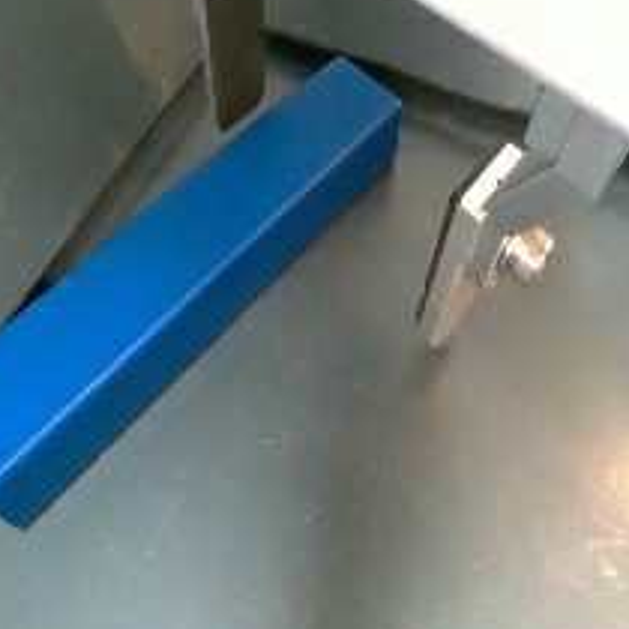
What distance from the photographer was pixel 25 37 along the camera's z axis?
5.73 inches

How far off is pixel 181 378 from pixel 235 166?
5.3cm

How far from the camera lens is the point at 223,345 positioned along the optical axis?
0.473ft

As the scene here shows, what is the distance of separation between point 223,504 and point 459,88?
0.457ft

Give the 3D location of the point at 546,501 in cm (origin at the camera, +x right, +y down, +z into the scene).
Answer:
(6.0, 3.6, 12.5)

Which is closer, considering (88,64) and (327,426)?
(327,426)

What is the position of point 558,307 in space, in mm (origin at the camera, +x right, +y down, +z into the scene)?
(77, -2, 150)

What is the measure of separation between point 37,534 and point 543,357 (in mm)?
146

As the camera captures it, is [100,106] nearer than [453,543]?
No

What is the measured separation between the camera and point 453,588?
116 mm

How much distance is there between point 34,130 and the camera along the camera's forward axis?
146 millimetres

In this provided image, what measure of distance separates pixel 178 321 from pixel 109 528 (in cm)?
4.4

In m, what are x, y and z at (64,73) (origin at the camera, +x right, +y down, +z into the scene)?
(-0.085, -0.062, 0.153)

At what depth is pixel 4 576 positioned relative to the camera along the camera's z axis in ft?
0.38

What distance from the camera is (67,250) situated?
0.526 feet

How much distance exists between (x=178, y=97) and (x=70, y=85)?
0.160 ft

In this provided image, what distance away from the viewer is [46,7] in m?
0.15

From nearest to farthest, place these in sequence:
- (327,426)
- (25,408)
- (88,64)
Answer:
1. (25,408)
2. (327,426)
3. (88,64)

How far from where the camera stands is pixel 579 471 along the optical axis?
12.8 centimetres

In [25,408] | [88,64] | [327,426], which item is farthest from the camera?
[88,64]

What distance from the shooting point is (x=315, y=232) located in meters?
0.16

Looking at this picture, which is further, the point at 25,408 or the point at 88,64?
the point at 88,64

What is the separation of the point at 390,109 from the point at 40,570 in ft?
0.48
